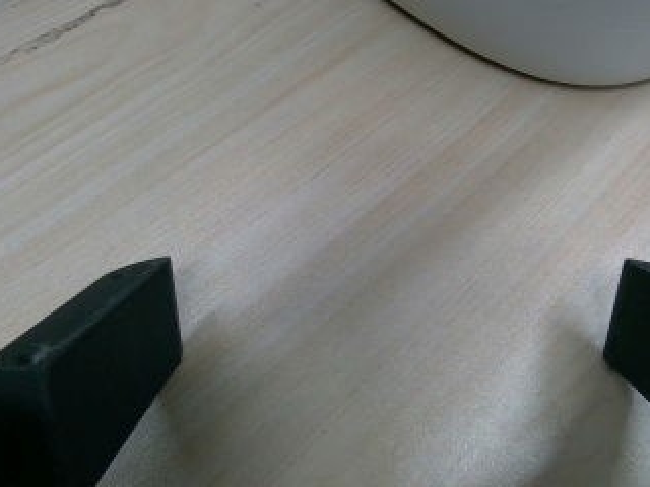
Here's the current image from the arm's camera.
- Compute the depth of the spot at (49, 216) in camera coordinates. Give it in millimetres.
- Depth: 122 mm.
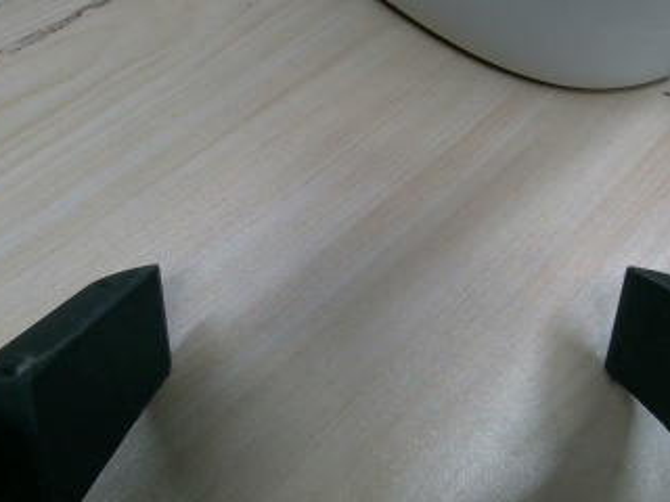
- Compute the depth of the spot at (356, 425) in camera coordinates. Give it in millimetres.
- Depth: 95 mm.
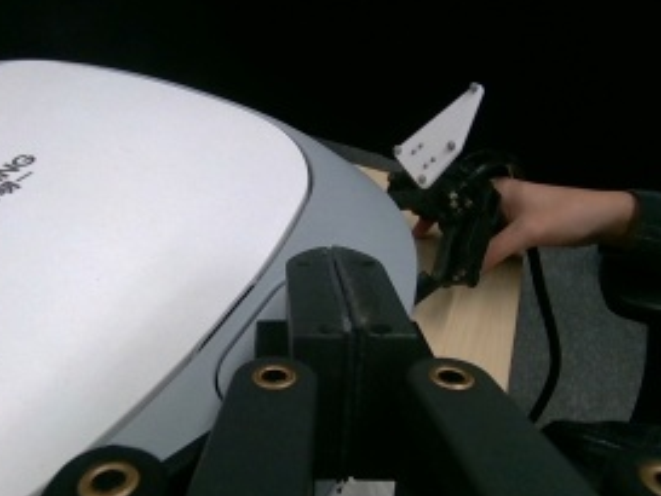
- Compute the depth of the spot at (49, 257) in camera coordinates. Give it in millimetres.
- Depth: 127 mm.
